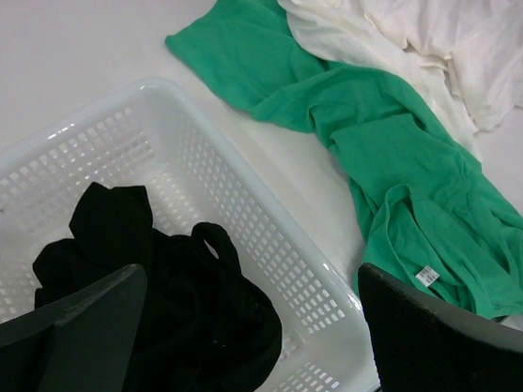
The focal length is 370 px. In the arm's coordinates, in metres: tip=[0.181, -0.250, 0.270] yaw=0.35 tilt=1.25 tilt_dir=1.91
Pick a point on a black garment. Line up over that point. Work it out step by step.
Black garment: at (208, 338)
Going straight down, the gripper lands at: (244, 328)
Error right in the picture ≈ -0.031 m
Error up in the picture ≈ -0.010 m
Picture right, in the arm's axes = (cos(yaw), sin(yaw)) = (cos(0.35), sin(0.35)) = (0.939, 0.343)
Picture up, in the arm's axes = (-sin(yaw), cos(yaw)) = (-0.343, 0.939)
Move = error right × picture right + error up × picture up = -0.031 × (0.939, 0.343) + (-0.010) × (-0.343, 0.939) = (-0.026, -0.020) m
Target = tip + move = (0.181, -0.250) + (-0.026, -0.020) = (0.155, -0.270) m
Distance to move = √((-0.026)² + (-0.020)²) = 0.033 m
Lined up already (within 0.02 m)? 0.033 ≥ 0.02, so no
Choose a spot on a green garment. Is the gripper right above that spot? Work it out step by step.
Green garment: at (430, 211)
Going straight down, the gripper lands at: (244, 328)
Error right in the picture ≈ 0.198 m
Error up in the picture ≈ 0.120 m
Picture right, in the arm's axes = (cos(yaw), sin(yaw)) = (cos(0.35), sin(0.35)) = (0.939, 0.343)
Picture up, in the arm's axes = (-sin(yaw), cos(yaw)) = (-0.343, 0.939)
Move = error right × picture right + error up × picture up = 0.198 × (0.939, 0.343) + 0.120 × (-0.343, 0.939) = (0.145, 0.181) m
Target = tip + move = (0.181, -0.250) + (0.145, 0.181) = (0.326, -0.069) m
Distance to move = √(0.145² + 0.181²) = 0.232 m
Lined up (within 0.02 m)? 0.232 ≥ 0.02, so no
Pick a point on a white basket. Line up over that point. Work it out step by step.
White basket: at (146, 136)
Going straight down, the gripper lands at: (244, 328)
Error right in the picture ≈ -0.108 m
Error up in the picture ≈ 0.201 m
Picture right, in the arm's axes = (cos(yaw), sin(yaw)) = (cos(0.35), sin(0.35)) = (0.939, 0.343)
Picture up, in the arm's axes = (-sin(yaw), cos(yaw)) = (-0.343, 0.939)
Move = error right × picture right + error up × picture up = -0.108 × (0.939, 0.343) + 0.201 × (-0.343, 0.939) = (-0.170, 0.152) m
Target = tip + move = (0.181, -0.250) + (-0.170, 0.152) = (0.011, -0.098) m
Distance to move = √((-0.170)² + 0.152²) = 0.228 m
Lined up already (within 0.02 m)? 0.228 ≥ 0.02, so no
